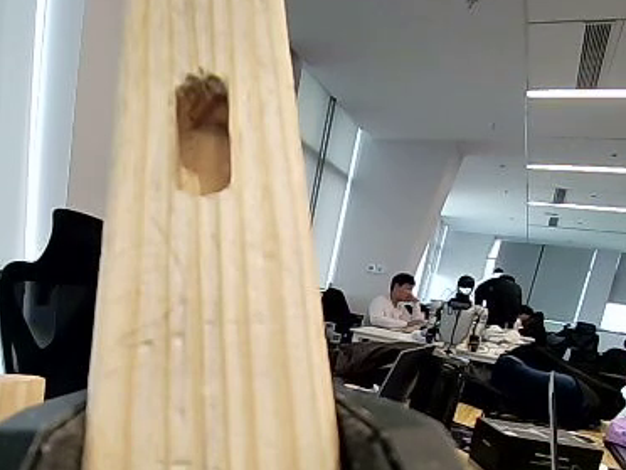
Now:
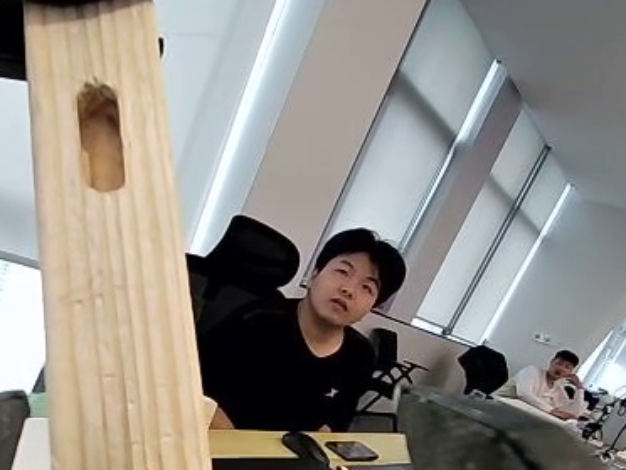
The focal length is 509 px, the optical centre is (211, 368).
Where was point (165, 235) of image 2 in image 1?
moved
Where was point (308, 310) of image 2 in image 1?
hidden
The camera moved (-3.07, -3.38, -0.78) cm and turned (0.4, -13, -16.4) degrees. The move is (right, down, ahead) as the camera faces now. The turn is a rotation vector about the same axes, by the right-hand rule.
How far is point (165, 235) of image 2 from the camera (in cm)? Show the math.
Match in image 1: it moved, so can't triangulate
Estimated depth ≈ 12.4 cm
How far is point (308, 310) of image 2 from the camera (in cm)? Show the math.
Match in image 1: hidden, so can't triangulate
Estimated depth ≈ 127.1 cm
